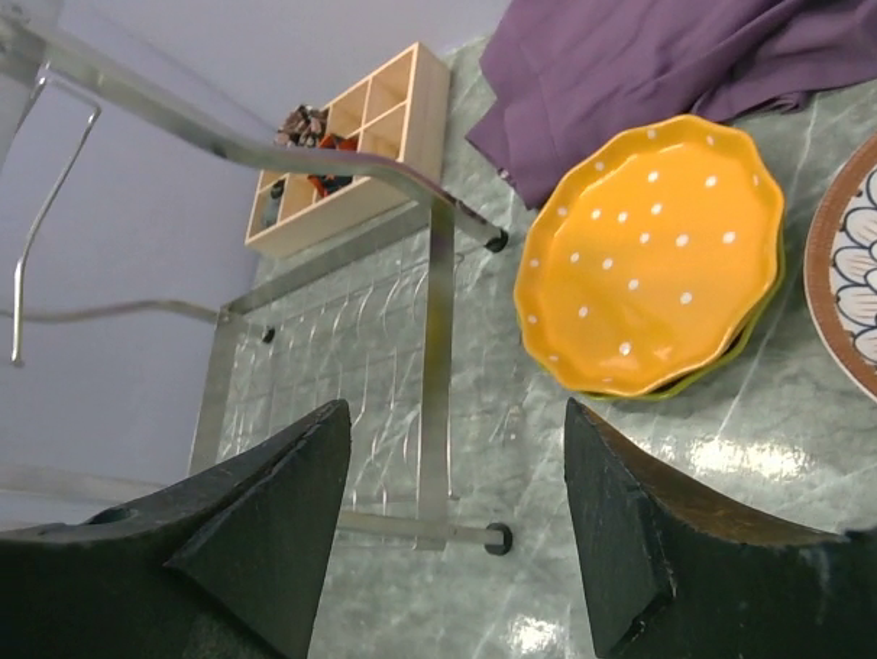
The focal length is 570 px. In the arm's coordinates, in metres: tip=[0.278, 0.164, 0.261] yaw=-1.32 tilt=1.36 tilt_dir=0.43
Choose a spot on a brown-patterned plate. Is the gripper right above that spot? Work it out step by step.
Brown-patterned plate: pixel (866, 242)
Where the gripper would land: (756, 513)
Offset right in the picture: about 0.089 m
Offset up in the picture: about 0.130 m
Picture right, in the arm's axes = (cos(yaw), sin(yaw)) = (cos(-1.32), sin(-1.32)) = (0.248, -0.969)
Picture up, in the arm's axes = (-sin(yaw), cos(yaw)) = (0.969, 0.248)
Move = offset right * picture right + offset up * picture up = 0.089 * (0.248, -0.969) + 0.130 * (0.969, 0.248) = (0.148, -0.054) m
Goal = tip + move = (0.278, 0.164) + (0.148, -0.054) = (0.426, 0.110) m
Distance to move = sqrt(0.148^2 + (-0.054)^2) = 0.158 m
Lined up (within 0.02 m)? 0.158 >= 0.02, so no
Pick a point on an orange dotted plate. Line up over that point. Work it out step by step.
Orange dotted plate: pixel (651, 257)
Where the gripper would land: (756, 513)
Offset right in the picture: about -0.026 m
Offset up in the picture: about 0.167 m
Picture right, in the arm's axes = (cos(yaw), sin(yaw)) = (cos(-1.32), sin(-1.32)) = (0.248, -0.969)
Picture up, in the arm's axes = (-sin(yaw), cos(yaw)) = (0.969, 0.248)
Move = offset right * picture right + offset up * picture up = -0.026 * (0.248, -0.969) + 0.167 * (0.969, 0.248) = (0.155, 0.067) m
Goal = tip + move = (0.278, 0.164) + (0.155, 0.067) = (0.433, 0.231) m
Distance to move = sqrt(0.155^2 + 0.067^2) = 0.169 m
Lined up before moving (within 0.02 m)? 0.169 >= 0.02, so no
